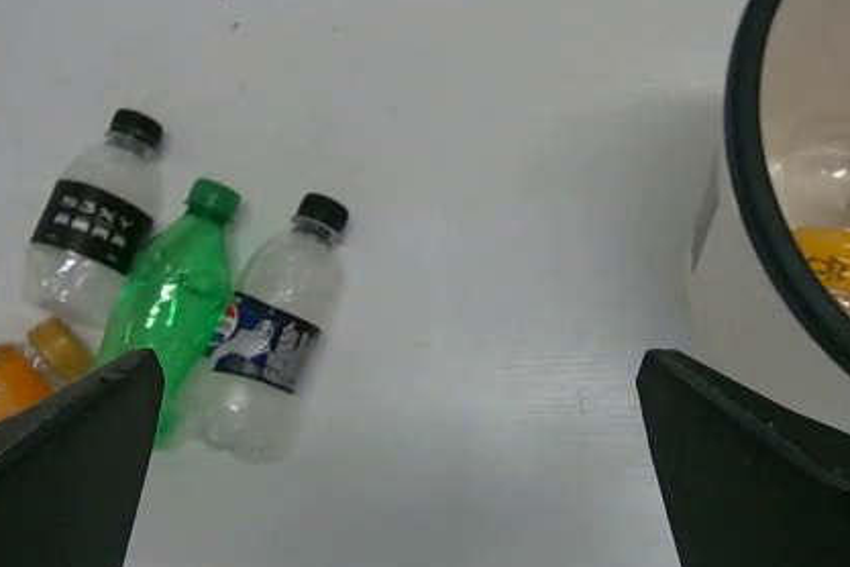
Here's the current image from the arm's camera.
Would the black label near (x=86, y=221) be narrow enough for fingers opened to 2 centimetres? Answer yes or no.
no
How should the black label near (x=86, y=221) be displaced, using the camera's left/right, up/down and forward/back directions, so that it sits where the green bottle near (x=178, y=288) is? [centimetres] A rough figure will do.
right by 6 centimetres, down by 4 centimetres, back by 0 centimetres
